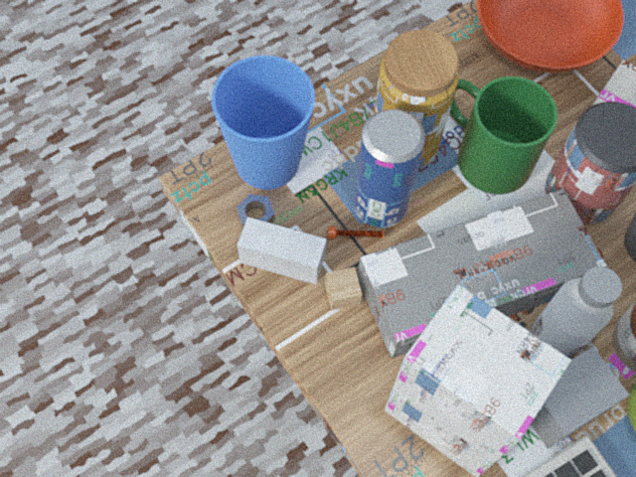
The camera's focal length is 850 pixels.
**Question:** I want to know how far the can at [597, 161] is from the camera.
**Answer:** 28.9 inches

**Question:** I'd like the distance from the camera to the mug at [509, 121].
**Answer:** 33.5 inches

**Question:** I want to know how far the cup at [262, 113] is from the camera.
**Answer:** 32.8 inches

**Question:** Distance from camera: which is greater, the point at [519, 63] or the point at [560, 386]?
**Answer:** The point at [519, 63]

